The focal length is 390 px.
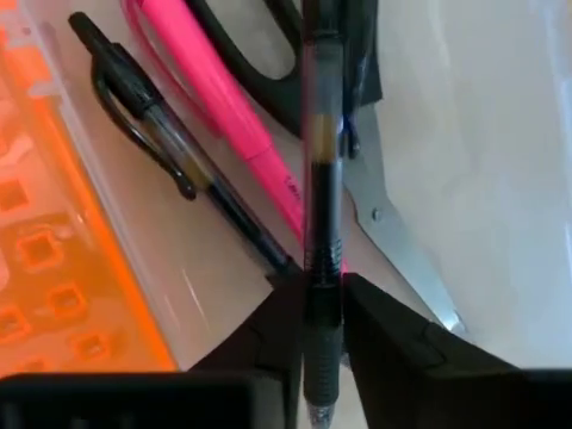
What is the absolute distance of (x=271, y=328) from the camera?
0.072m

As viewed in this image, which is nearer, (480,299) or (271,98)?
(271,98)

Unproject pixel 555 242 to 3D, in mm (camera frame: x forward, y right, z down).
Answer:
(157, 111, 12)

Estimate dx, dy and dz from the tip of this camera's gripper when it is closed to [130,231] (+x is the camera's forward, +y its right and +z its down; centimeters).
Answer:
(0.3, -5.5, -1.5)

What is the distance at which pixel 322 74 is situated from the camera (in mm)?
87

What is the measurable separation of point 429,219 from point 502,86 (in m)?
0.054

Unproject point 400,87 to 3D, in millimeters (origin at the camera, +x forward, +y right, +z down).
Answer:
(128, 38, -42)

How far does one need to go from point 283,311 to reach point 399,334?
0.023 m

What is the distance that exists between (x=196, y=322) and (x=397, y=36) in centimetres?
11.3

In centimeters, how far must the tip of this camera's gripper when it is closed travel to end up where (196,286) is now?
4.0

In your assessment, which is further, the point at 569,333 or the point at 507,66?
the point at 569,333

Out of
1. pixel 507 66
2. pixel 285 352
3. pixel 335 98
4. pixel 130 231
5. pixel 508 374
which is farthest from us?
pixel 507 66

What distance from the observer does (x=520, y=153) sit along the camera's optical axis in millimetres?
145

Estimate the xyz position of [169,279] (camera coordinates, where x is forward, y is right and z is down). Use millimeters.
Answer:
(119, -36, 20)

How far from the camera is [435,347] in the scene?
2.52 inches

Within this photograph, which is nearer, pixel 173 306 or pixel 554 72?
pixel 173 306

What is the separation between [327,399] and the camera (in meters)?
0.099

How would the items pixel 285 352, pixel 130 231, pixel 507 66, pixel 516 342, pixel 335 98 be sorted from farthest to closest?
pixel 516 342 → pixel 507 66 → pixel 130 231 → pixel 335 98 → pixel 285 352

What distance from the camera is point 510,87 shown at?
0.139m

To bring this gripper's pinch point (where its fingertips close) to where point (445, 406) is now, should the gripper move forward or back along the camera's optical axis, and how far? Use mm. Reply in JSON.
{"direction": "back", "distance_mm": 58}

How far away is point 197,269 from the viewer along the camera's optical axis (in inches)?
4.75

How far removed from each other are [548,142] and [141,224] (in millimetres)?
150

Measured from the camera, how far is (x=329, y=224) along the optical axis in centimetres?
9.3

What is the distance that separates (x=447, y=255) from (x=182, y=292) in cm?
9.7

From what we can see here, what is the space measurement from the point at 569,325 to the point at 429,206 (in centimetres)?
9.3

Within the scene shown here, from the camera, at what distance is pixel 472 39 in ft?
0.432

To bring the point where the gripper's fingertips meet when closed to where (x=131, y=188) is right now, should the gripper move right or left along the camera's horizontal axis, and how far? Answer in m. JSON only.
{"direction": "left", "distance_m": 0.054}
